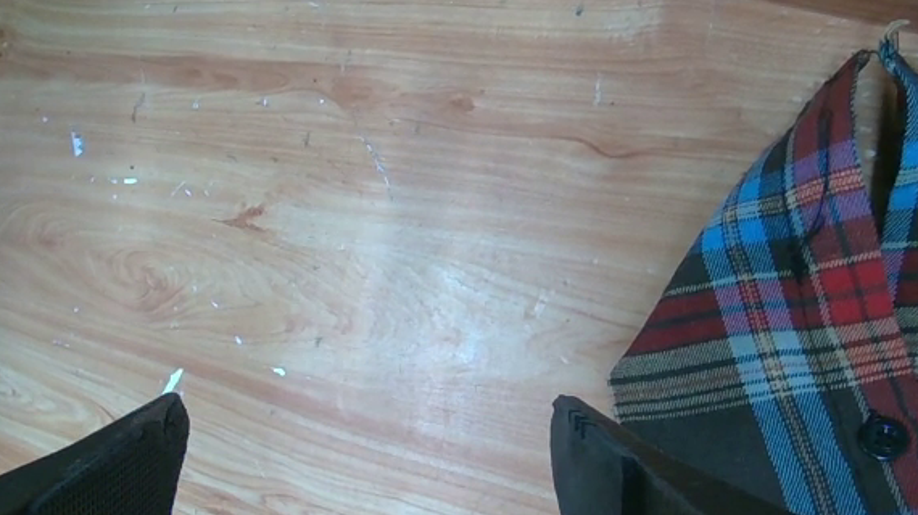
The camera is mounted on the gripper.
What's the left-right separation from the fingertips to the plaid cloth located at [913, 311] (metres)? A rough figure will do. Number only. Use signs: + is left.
-0.16

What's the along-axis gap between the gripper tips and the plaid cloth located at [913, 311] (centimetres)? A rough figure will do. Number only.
5

